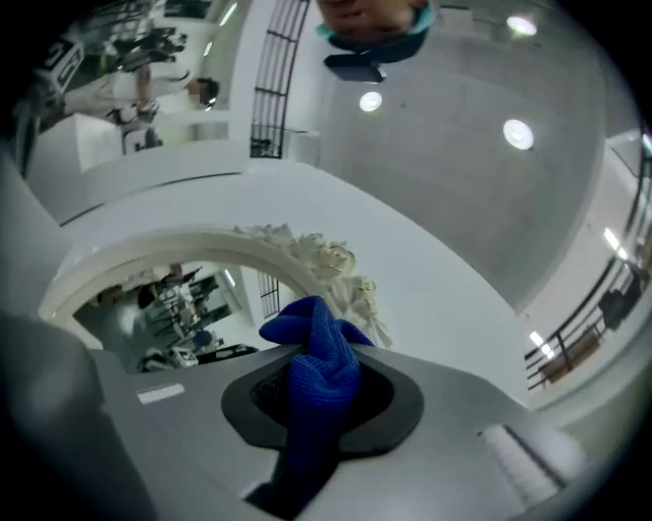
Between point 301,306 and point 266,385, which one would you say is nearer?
point 266,385

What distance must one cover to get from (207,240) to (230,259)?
0.059 metres

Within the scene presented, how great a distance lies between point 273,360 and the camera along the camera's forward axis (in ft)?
0.232

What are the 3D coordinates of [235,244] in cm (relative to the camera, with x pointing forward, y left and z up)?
(25.3, 16.1, 3.5)

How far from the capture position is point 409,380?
53 millimetres

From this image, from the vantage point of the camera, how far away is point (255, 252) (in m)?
0.252

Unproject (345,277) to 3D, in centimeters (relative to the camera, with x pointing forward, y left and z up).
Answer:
(19.5, -2.6, -1.7)

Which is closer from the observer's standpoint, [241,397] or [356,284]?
[241,397]

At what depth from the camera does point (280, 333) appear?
0.098m

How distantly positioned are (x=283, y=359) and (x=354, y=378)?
3.8 cm

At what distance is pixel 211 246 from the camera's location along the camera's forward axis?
0.251 m

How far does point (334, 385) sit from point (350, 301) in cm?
11.1

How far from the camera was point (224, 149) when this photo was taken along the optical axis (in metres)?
0.806

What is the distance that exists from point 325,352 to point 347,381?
20mm

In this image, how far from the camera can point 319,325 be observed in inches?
3.68

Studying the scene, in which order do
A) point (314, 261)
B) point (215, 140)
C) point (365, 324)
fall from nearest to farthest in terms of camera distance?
point (365, 324) < point (314, 261) < point (215, 140)

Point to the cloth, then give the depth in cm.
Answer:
(321, 377), 6.6 cm

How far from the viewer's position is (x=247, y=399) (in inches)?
1.60
